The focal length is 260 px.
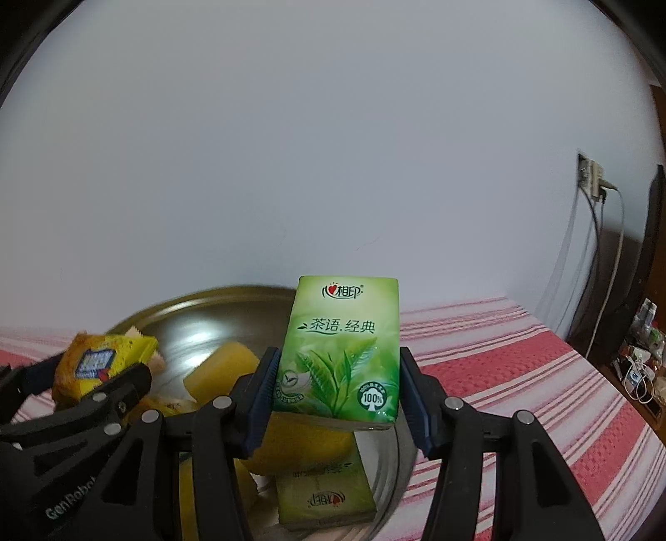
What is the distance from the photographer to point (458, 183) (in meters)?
0.344

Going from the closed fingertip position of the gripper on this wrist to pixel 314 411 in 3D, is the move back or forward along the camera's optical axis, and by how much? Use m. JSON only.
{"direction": "back", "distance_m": 0.032}

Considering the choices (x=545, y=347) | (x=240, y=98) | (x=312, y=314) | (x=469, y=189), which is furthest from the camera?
(x=469, y=189)

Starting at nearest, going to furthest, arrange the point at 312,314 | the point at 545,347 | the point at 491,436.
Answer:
the point at 491,436 → the point at 312,314 → the point at 545,347

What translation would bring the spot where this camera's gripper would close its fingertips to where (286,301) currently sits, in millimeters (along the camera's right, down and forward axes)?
(-54, -20, 149)

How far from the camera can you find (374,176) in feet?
1.049

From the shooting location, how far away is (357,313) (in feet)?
0.399

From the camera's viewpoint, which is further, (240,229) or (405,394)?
(240,229)

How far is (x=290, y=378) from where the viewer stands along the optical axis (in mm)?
105

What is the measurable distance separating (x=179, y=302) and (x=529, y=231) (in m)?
0.624

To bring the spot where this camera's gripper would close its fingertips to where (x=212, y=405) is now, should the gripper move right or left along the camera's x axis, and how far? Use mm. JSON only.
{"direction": "left", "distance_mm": 44}

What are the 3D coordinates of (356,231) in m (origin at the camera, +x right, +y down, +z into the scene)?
(0.029, -0.075, 0.351)

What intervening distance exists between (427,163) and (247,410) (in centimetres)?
36.4

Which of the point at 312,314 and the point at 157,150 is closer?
the point at 312,314

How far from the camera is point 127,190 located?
25.5 cm

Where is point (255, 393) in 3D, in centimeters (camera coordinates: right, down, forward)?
(-3.0, 4.0, 8.8)

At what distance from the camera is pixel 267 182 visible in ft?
0.979

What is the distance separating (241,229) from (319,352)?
10.19 inches

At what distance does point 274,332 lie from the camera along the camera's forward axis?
0.281m

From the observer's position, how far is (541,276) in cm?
48.1

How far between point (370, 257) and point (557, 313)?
662 mm

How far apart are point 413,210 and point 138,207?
395 mm

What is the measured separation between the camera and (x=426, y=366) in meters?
0.274

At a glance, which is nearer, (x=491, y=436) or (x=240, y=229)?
(x=491, y=436)

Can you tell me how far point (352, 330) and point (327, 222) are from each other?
246 mm

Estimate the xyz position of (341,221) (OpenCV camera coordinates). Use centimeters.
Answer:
(0.8, -8.7, 34.1)

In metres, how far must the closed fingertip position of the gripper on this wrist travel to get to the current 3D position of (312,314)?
0.027
